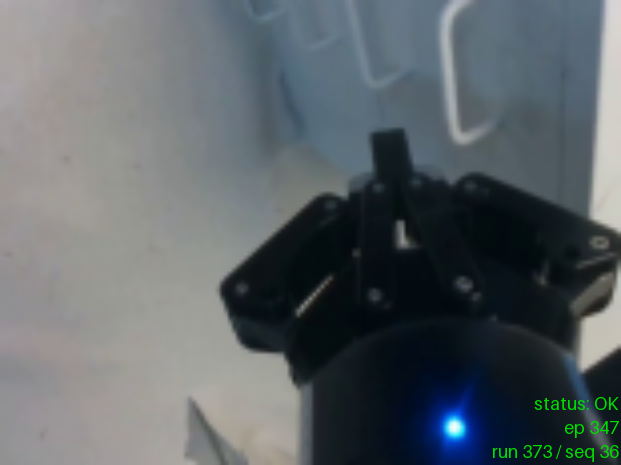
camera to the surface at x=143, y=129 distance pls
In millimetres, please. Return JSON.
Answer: {"estimate_mm": 504}
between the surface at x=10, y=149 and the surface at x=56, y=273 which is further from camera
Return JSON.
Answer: {"estimate": "surface at x=56, y=273"}
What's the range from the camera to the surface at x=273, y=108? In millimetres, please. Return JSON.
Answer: {"estimate_mm": 550}
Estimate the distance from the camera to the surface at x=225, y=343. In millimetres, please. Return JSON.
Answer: {"estimate_mm": 683}
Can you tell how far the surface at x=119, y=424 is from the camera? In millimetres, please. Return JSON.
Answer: {"estimate_mm": 671}
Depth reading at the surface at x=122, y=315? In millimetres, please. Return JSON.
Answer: {"estimate_mm": 595}
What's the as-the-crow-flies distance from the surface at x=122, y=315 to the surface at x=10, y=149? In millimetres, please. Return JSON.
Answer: {"estimate_mm": 201}
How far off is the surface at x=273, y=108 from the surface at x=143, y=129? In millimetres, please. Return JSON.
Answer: {"estimate_mm": 119}
